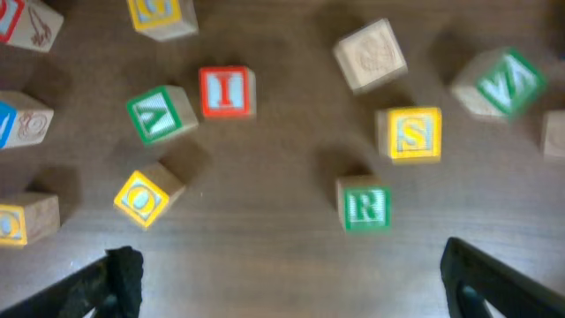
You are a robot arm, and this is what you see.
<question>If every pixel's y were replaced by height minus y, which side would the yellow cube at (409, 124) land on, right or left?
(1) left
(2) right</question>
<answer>2</answer>
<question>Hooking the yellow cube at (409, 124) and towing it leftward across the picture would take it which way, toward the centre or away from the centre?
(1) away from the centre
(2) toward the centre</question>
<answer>2</answer>
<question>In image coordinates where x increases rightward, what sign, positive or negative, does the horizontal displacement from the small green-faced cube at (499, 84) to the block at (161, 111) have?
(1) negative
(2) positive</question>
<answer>1</answer>
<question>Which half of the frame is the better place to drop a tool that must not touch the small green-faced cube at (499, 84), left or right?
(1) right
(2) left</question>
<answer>2</answer>
